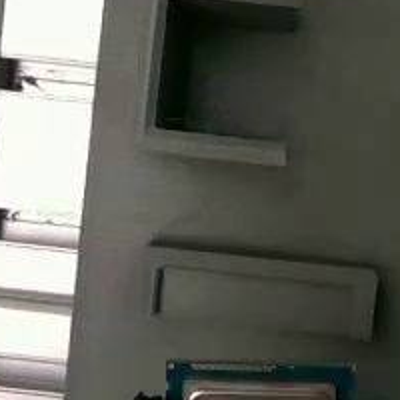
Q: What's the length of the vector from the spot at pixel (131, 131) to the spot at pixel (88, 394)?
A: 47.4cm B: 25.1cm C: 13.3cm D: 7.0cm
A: D: 7.0cm
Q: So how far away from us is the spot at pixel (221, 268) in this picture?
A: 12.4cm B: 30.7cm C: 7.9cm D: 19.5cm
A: D: 19.5cm
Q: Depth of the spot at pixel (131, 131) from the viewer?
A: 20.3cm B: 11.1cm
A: A: 20.3cm
